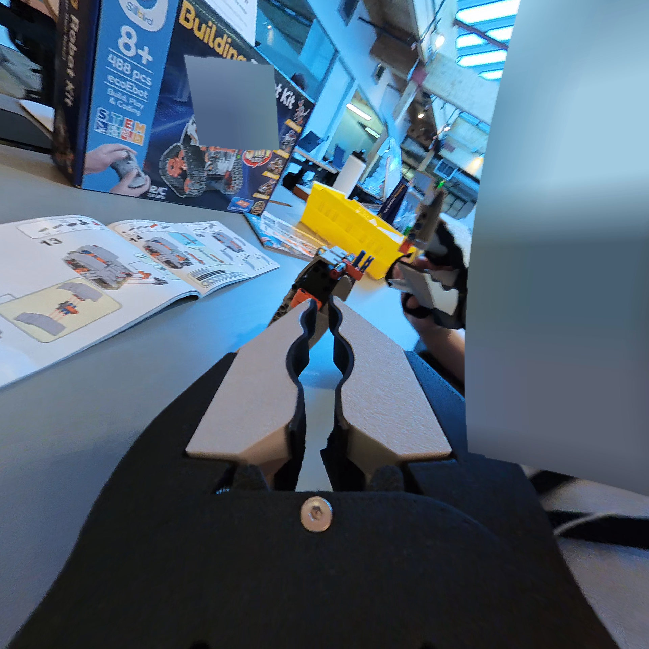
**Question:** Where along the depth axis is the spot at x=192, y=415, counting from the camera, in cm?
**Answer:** 7.3 centimetres

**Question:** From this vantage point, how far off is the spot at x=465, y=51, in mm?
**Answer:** 4813 millimetres

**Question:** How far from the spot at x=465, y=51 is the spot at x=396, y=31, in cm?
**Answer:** 129.1 centimetres

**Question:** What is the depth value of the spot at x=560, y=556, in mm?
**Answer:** 48 millimetres

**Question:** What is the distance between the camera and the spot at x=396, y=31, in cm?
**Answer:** 494.3 centimetres

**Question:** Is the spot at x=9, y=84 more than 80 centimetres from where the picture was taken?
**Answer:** yes

